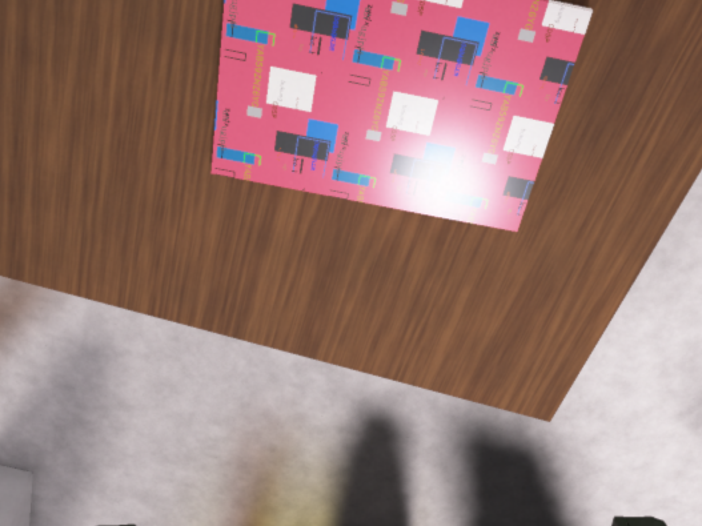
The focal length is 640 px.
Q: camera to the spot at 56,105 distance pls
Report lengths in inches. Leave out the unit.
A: 14.7
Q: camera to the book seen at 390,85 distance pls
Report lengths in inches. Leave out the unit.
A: 13.7
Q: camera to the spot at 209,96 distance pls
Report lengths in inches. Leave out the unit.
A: 14.4
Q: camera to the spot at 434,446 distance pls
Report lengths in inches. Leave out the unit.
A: 66.8
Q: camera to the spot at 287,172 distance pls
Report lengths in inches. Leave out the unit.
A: 14.8
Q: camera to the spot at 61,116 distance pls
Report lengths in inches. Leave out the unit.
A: 14.8
